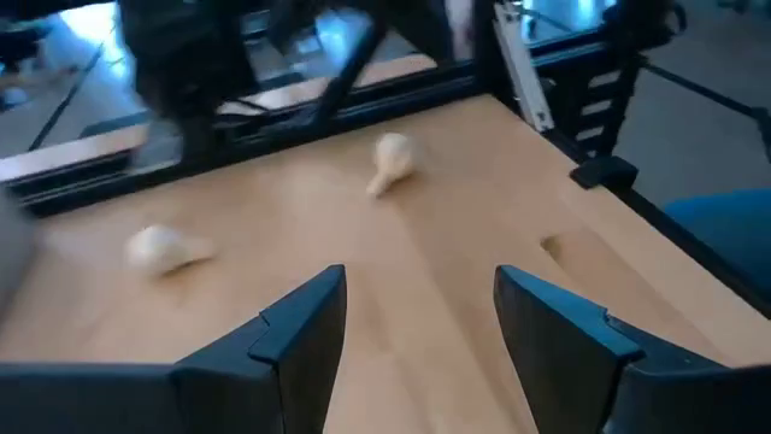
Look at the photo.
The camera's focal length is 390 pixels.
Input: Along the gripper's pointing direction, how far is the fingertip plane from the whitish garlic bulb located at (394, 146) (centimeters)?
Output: 28.0 centimeters
